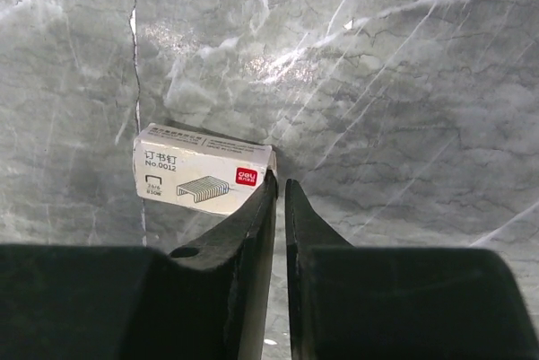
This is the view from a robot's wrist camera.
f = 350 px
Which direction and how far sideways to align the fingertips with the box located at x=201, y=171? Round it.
Left 3 cm.
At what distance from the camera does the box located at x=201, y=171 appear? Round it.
Approximately 14 cm.
